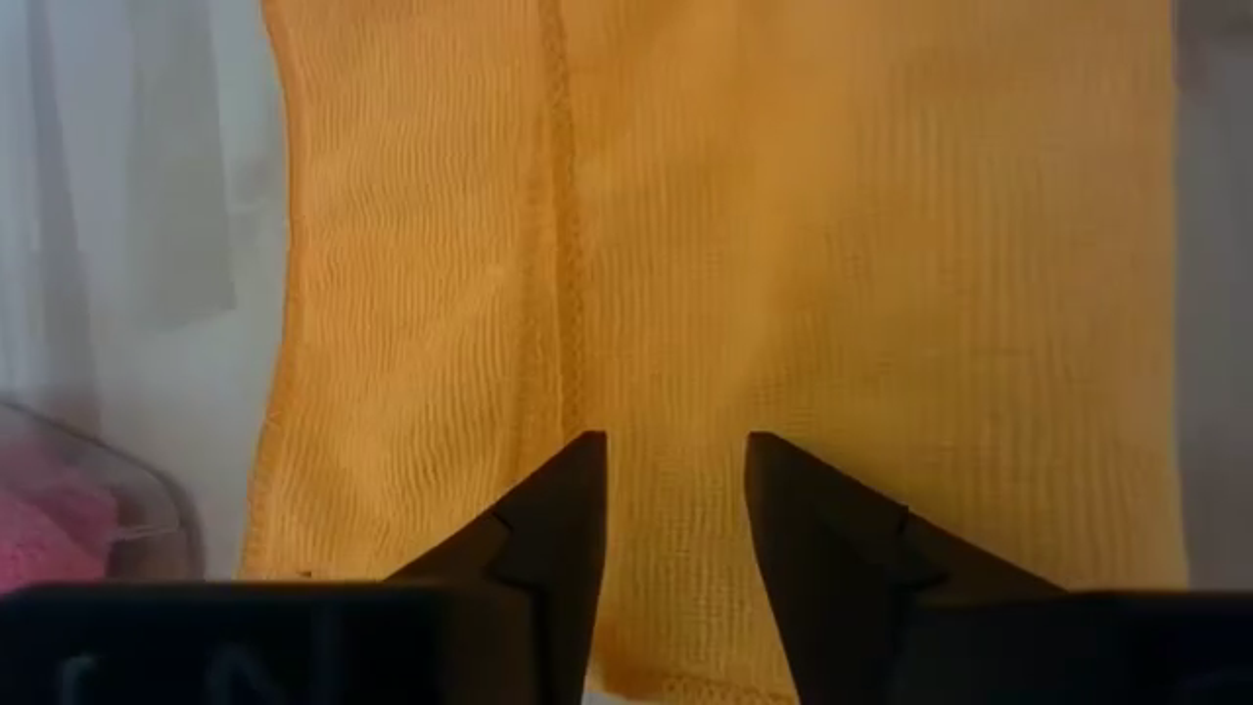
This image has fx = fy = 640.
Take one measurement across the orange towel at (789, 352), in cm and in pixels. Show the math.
Actual size ≈ 18.7 cm
Endpoints: (282, 352), (1171, 352)
Size in the image = 1171 - 282 = 889 px
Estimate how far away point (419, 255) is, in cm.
15.1
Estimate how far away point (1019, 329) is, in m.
0.10
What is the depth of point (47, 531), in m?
0.15
